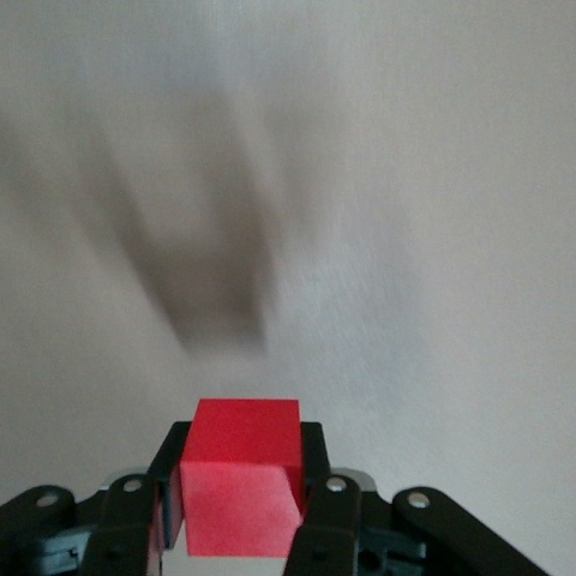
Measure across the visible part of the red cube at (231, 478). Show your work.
Physical size: about 3.2 cm
Edges: (181, 478), (301, 478)
Size in the image = 301 - 181 = 120 px
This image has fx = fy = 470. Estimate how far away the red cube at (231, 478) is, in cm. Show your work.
Distance from the camera = focal length * physical size / size in the image = 470 * 3.2 / 120 = 12.5 cm
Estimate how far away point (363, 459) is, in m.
0.213
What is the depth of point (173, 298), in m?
0.180
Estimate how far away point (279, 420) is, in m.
0.144
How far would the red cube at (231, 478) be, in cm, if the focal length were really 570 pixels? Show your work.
Distance from the camera = focal length * physical size / size in the image = 570 * 3.2 / 120 = 15.2 cm
